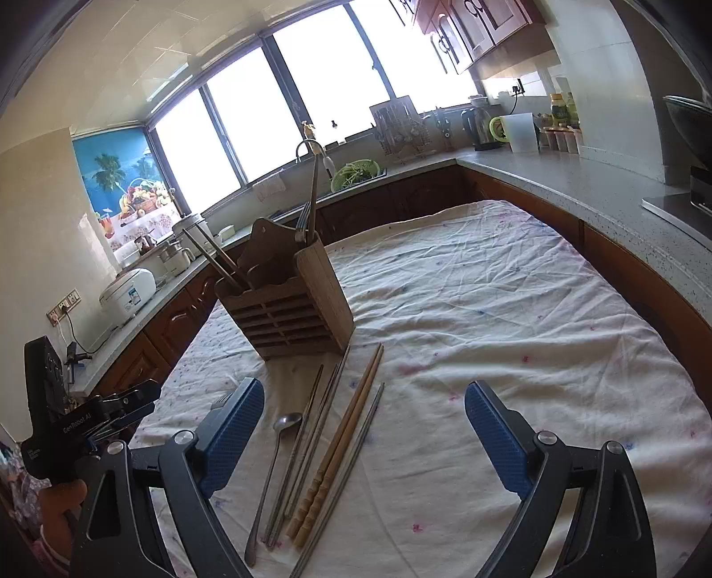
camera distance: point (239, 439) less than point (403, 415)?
Yes
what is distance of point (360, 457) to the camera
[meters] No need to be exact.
0.21 m
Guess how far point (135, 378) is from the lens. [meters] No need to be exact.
0.80 m
